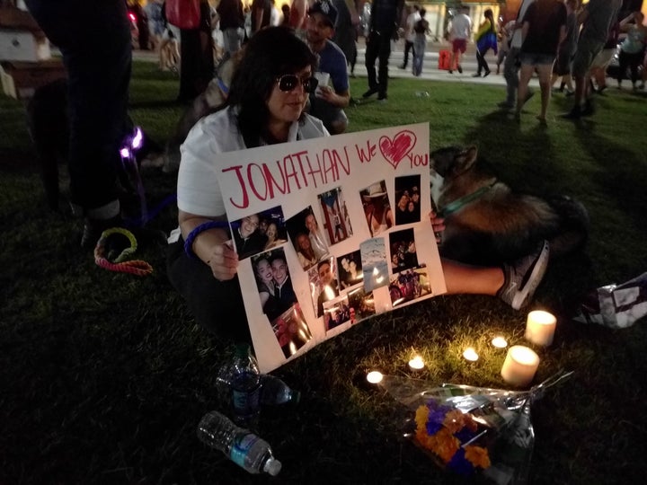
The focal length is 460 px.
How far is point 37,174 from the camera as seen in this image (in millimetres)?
3697

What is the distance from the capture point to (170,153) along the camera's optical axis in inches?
150

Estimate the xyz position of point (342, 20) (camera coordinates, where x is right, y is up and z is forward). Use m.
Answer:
(0.34, 3.87, 8.04)

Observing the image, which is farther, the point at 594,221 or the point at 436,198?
the point at 594,221

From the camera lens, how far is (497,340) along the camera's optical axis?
2152 millimetres

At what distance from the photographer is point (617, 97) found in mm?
9680

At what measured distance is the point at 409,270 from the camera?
2.13m

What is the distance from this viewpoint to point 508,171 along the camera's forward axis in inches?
181

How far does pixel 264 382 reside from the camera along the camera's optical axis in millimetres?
1760

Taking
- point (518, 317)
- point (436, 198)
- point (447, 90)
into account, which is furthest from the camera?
point (447, 90)

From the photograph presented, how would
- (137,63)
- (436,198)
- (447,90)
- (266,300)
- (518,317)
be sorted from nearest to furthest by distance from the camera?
(266,300) → (518,317) → (436,198) → (447,90) → (137,63)

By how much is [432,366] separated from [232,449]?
94cm

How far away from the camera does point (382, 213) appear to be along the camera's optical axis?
6.48 feet

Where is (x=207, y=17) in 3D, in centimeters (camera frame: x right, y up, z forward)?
(-162, 314, 644)

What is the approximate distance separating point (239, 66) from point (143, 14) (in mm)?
13895

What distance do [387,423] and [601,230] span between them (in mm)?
2659

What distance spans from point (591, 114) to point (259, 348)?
7928 millimetres

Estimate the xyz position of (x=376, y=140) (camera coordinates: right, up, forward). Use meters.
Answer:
(0.22, 0.43, 1.93)

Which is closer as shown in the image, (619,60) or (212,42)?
(212,42)

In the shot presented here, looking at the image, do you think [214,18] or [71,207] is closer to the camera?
[71,207]

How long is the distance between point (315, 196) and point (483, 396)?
3.22ft

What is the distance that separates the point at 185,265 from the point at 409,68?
13.5 metres

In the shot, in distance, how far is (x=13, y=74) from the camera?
17.5 feet
